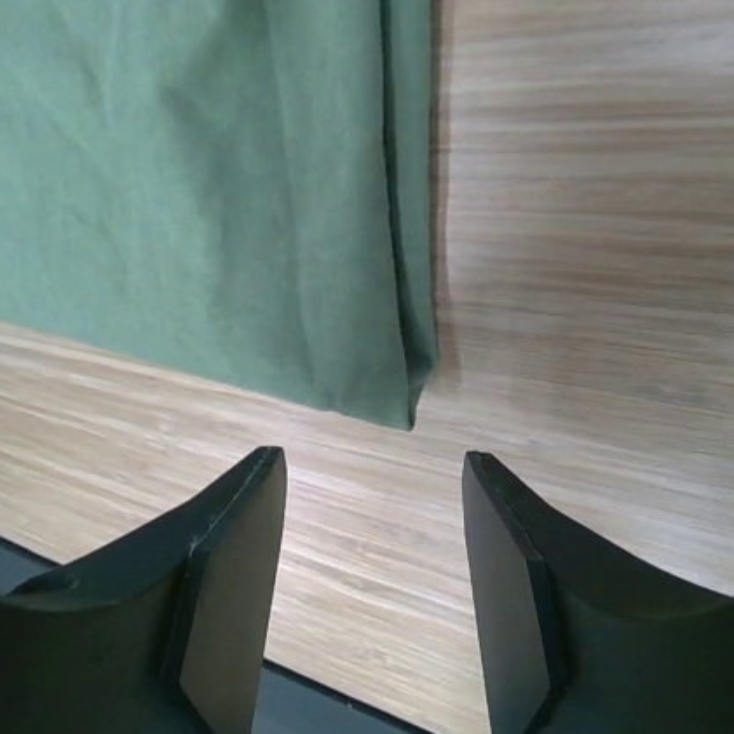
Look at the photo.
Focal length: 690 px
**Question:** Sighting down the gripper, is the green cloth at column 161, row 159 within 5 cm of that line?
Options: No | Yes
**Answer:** No

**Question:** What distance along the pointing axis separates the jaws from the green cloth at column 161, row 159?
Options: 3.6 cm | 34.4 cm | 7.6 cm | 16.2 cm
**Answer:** 7.6 cm

